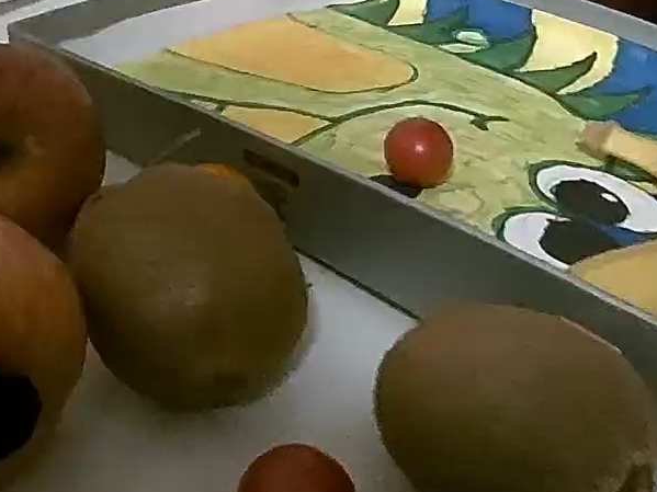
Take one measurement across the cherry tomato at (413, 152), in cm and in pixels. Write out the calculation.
Actual span ≈ 2.4 cm
Edges: (384, 152), (453, 152)
Span in the image = 453 − 384 = 69 px
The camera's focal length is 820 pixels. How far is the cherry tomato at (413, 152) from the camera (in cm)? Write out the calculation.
Distance = focal length × actual span ÷ span in the image = 820 × 2.4 ÷ 69 = 28.5 cm
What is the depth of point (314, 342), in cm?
22.2
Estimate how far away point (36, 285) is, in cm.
15.9
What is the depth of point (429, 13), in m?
0.45
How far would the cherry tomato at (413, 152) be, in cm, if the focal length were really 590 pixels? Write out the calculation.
Distance = focal length × actual span ÷ span in the image = 590 × 2.4 ÷ 69 = 20.5 cm
